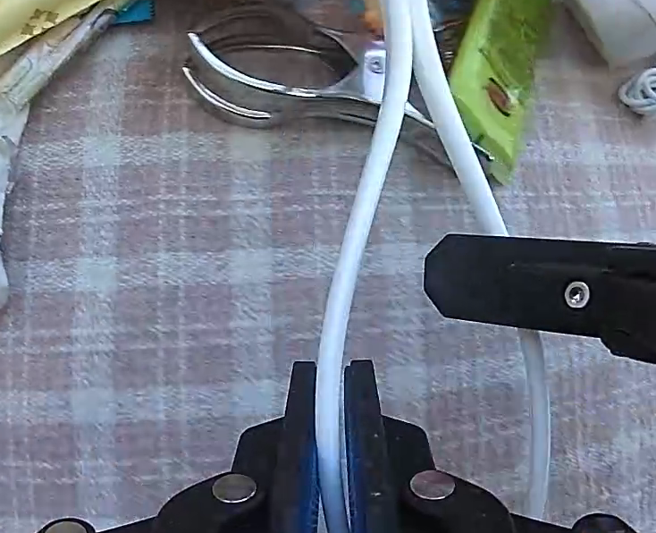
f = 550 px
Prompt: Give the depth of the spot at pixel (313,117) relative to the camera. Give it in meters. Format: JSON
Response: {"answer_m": 0.178}

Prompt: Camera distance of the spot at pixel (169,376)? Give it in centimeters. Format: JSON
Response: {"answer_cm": 15.2}

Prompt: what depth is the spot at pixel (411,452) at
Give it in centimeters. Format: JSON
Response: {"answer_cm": 8.9}

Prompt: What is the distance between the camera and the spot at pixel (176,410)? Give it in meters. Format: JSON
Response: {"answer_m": 0.150}

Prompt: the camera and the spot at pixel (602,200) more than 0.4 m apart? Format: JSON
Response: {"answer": false}

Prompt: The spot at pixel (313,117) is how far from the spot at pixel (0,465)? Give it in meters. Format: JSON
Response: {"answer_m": 0.149}

